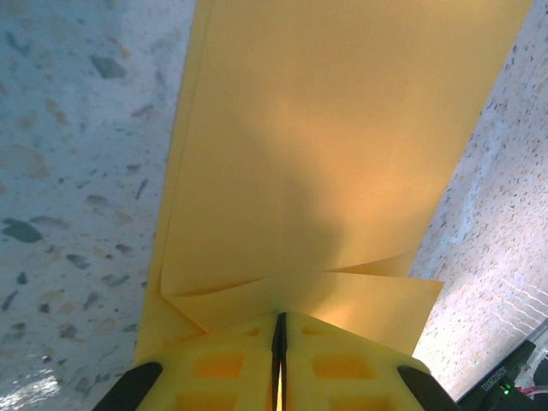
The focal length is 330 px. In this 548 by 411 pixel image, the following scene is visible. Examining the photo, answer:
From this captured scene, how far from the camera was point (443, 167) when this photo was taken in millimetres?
107

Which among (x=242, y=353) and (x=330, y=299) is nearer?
(x=242, y=353)

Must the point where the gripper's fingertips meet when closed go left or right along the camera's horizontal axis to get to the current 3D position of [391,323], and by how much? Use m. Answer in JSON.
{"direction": "right", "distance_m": 0.045}

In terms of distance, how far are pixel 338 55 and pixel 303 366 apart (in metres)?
0.060

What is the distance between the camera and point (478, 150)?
11.8 centimetres

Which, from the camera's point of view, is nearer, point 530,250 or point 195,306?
point 195,306

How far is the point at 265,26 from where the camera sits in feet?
0.180

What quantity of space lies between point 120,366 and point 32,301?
0.025 m

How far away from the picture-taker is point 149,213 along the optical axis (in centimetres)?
5.8

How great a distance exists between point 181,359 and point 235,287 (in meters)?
0.019

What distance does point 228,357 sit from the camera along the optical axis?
69mm

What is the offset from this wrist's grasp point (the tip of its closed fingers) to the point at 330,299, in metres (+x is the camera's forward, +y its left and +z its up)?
(0.008, -0.016, 0.006)

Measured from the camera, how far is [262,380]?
0.192 ft

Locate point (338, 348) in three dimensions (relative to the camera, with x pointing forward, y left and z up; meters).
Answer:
(0.069, -0.014, -0.030)

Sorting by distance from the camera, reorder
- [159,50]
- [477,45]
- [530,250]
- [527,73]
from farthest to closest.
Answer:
[530,250]
[527,73]
[477,45]
[159,50]

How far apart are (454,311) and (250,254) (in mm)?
158

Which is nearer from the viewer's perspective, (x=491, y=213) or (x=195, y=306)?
(x=195, y=306)

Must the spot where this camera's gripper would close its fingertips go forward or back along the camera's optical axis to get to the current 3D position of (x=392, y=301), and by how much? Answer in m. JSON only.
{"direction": "forward", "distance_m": 0.031}

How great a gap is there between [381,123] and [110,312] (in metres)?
0.072

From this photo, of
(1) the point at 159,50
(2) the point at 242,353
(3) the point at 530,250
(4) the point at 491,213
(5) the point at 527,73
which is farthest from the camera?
(3) the point at 530,250

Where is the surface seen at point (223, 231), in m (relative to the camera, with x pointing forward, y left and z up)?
(0.068, 0.010, -0.005)

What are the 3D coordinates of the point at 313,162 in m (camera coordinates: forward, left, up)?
(0.074, -0.009, 0.009)

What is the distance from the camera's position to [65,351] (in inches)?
2.35

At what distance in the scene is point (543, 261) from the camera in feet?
0.858

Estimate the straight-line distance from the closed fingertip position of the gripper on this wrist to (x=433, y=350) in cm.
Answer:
14.6

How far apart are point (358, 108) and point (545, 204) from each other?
0.618 ft

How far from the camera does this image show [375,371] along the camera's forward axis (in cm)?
6.1
